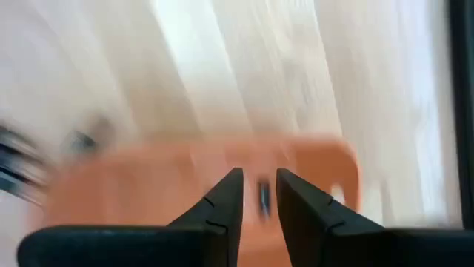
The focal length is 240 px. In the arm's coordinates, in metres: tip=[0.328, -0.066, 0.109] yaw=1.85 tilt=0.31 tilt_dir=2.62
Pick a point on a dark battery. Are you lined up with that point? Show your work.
Dark battery: pixel (264, 196)
Spot straight below the gripper: (220, 135)
Gap right in the picture ≈ 0.044 m
Gap up in the picture ≈ -0.065 m
Picture right, in the arm's axes = (cos(yaw), sin(yaw)) = (cos(1.85), sin(1.85)) = (-0.276, 0.961)
Picture up, in the arm's axes = (-sin(yaw), cos(yaw)) = (-0.961, -0.276)
Move = gap right × picture right + gap up × picture up = 0.044 × (-0.276, 0.961) + (-0.065) × (-0.961, -0.276) = (0.050, 0.060) m
Goal = tip + move = (0.328, -0.066) + (0.050, 0.060) = (0.378, -0.006) m
Length of the move = √(0.050² + 0.060²) = 0.078 m
Lined up (within 0.02 m)? 0.078 ≥ 0.02, so no
